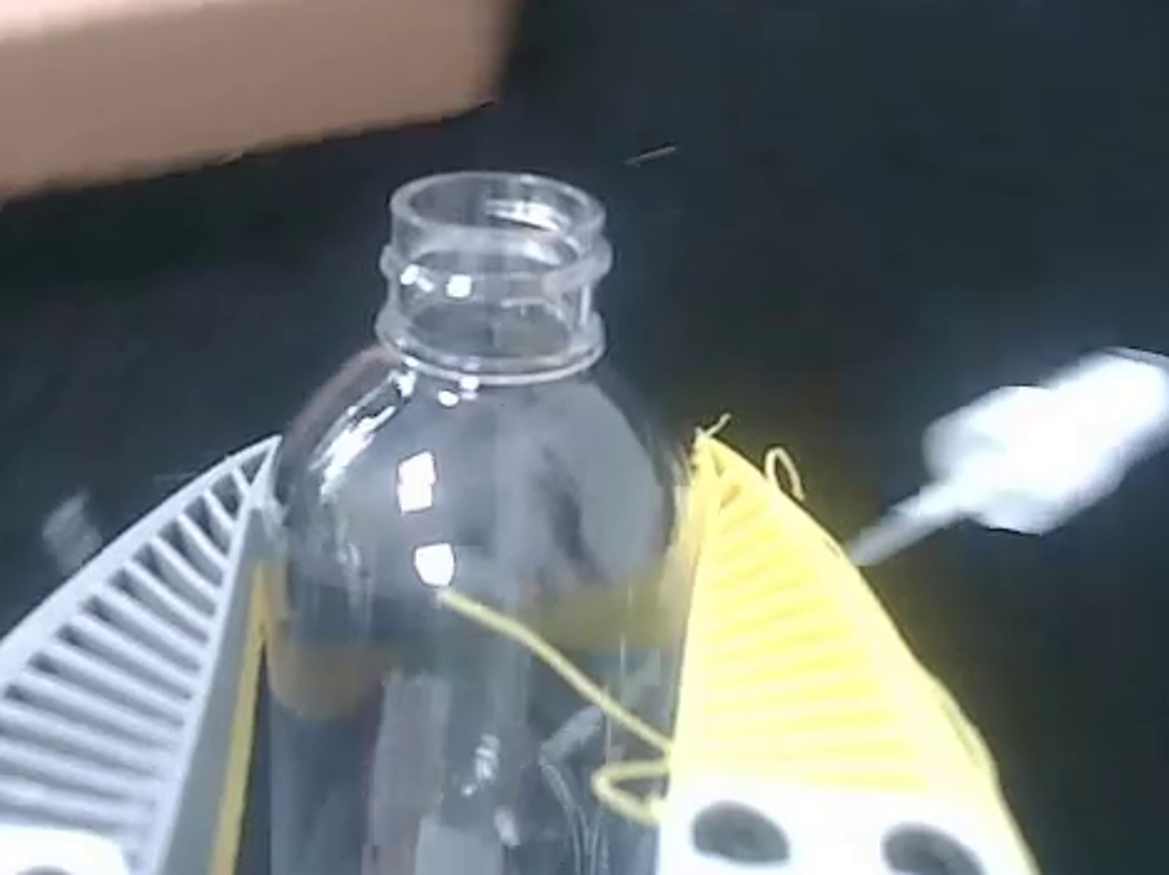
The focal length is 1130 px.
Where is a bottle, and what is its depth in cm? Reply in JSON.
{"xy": [472, 462], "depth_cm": 10.4}
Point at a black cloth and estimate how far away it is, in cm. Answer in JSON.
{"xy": [893, 188], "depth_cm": 26.3}
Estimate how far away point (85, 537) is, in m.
0.225
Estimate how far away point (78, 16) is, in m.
0.210
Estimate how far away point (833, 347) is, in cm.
24.6
